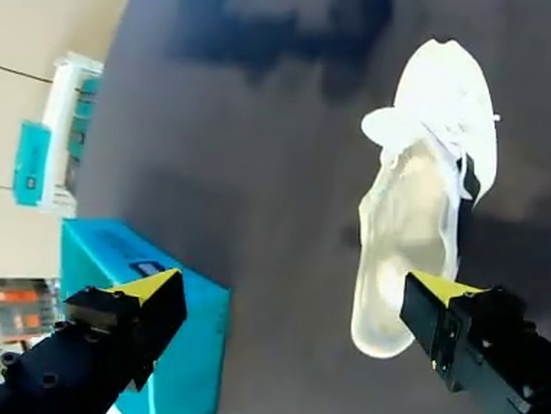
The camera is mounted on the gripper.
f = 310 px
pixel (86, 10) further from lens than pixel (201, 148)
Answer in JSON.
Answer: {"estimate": true}
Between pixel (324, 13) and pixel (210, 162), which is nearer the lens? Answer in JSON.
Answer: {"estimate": "pixel (324, 13)"}
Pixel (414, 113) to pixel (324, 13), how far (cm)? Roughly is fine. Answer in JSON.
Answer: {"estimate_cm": 23}
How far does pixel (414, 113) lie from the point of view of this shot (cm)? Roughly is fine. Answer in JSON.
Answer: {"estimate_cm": 22}
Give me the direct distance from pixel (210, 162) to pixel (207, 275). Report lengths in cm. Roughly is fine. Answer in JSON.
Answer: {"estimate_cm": 17}
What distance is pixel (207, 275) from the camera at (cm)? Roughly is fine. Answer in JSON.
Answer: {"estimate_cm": 46}
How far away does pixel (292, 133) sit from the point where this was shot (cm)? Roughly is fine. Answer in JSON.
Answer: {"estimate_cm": 37}
